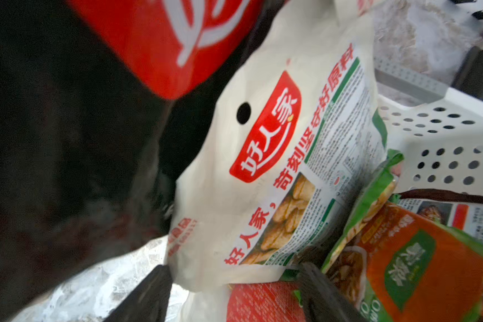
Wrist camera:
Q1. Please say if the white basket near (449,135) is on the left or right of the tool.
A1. Pretty sure it's right.

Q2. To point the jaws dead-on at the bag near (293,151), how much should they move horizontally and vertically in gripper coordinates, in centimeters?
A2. In the gripper's frame, pointing the fingers straight at the bag near (293,151) calls for a shift of 3.1 cm to the right and 4.8 cm up.

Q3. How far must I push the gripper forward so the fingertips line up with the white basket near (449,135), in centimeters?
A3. Close to 13.2 cm.

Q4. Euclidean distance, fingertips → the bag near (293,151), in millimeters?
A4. The bag near (293,151) is 67 mm away.

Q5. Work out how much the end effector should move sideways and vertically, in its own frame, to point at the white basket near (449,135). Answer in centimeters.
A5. It's 22.6 cm to the right and 2.6 cm up in the gripper's frame.

